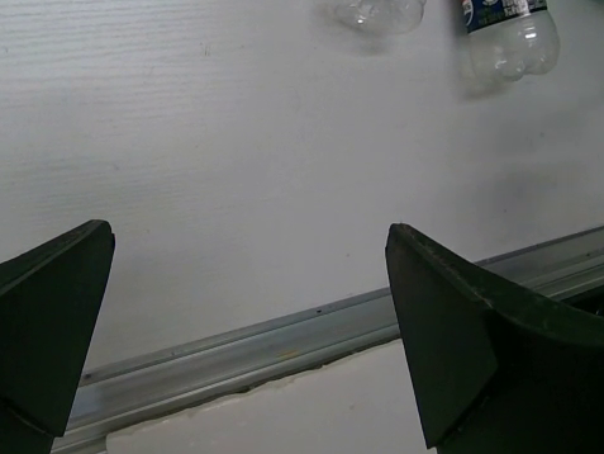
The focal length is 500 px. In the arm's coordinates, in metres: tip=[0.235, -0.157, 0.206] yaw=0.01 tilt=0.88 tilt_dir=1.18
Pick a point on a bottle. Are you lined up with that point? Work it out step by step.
Bottle: pixel (514, 42)
Going straight down, the gripper lands at: (134, 176)
Offset right in the picture ≈ 0.271 m
Offset up in the picture ≈ 0.094 m
Picture right, in the arm's axes = (cos(yaw), sin(yaw)) = (cos(0.01), sin(0.01)) = (1.000, 0.010)
Picture up, in the arm's axes = (-sin(yaw), cos(yaw)) = (-0.010, 1.000)
Move = offset right × picture right + offset up × picture up = 0.271 × (1.000, 0.010) + 0.094 × (-0.010, 1.000) = (0.270, 0.097) m
Target = tip + move = (0.235, -0.157) + (0.270, 0.097) = (0.505, -0.060) m
Distance to move = √(0.270² + 0.097²) = 0.287 m
Lined up (within 0.02 m)? 0.287 ≥ 0.02, so no
